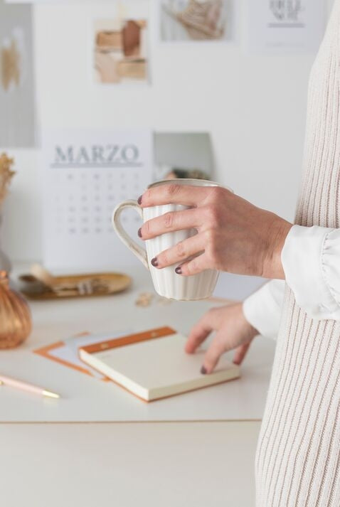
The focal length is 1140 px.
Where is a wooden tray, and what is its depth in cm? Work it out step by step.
Position in the image: (74, 286)
Opposite edges: (20, 289), (131, 281)
Apparent size = sqrt((131 - 20)^2 + (289 - 281)^2) = 111 px
Actual size: about 16.3 cm
Distance from the camera = focal length * actual size / apparent size = 1140 * 16.3 / 111 = 167.4 cm
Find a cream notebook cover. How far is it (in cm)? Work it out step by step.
Position in the image: (154, 364)
Opposite edges: (79, 354), (238, 375)
Apparent size = sqrt((238 - 79)^2 + (375 - 354)^2) = 160 px
Actual size: about 19.3 cm
Distance from the camera = focal length * actual size / apparent size = 1140 * 19.3 / 160 = 137.5 cm
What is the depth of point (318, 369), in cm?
112.2
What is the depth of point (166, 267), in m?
1.166
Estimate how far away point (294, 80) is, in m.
1.824
